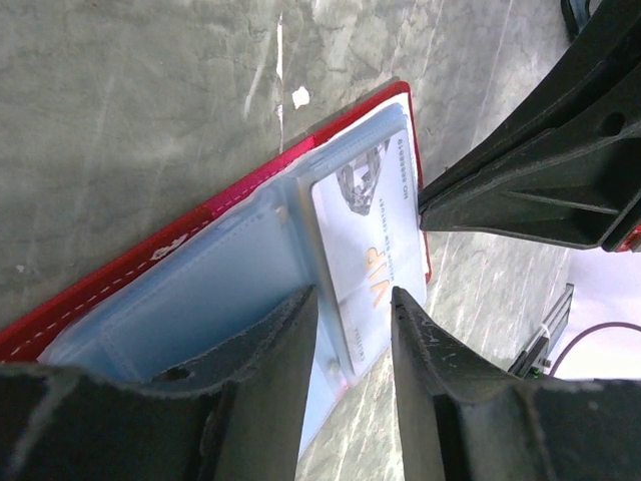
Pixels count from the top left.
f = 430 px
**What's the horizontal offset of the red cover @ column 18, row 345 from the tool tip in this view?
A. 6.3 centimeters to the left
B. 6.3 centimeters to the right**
A.

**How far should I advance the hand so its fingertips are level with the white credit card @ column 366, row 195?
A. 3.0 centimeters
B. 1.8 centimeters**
A.

